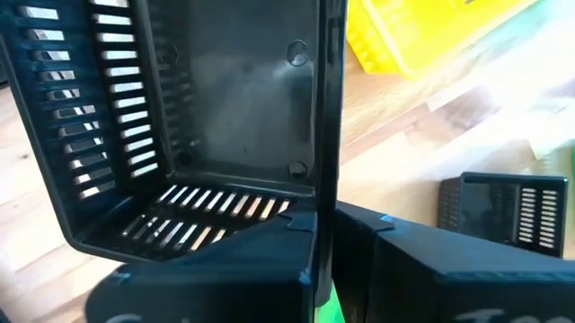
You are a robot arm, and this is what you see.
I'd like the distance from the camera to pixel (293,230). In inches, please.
3 inches

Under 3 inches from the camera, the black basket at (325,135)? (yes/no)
No

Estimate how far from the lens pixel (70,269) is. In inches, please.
12 inches

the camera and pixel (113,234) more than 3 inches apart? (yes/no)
Yes

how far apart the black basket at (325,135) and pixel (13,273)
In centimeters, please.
39 centimeters

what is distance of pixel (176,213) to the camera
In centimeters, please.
17 centimeters

